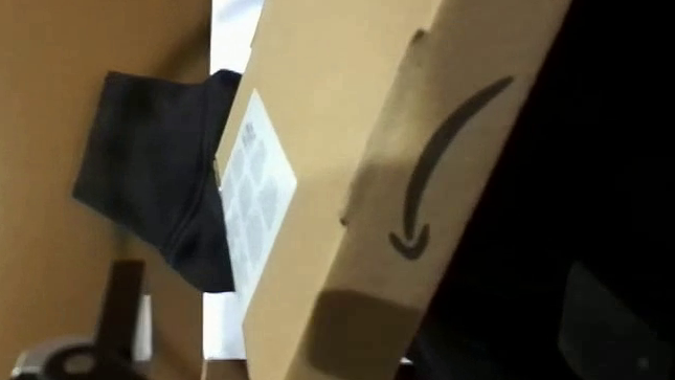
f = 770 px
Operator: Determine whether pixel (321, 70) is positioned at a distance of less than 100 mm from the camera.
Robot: No.
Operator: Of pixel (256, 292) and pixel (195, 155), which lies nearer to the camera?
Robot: Pixel (256, 292).
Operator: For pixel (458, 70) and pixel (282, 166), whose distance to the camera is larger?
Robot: The more distant is pixel (282, 166).
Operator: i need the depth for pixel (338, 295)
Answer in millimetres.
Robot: It's about 179 mm away.
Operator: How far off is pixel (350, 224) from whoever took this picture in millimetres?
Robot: The camera is 175 mm from pixel (350, 224).
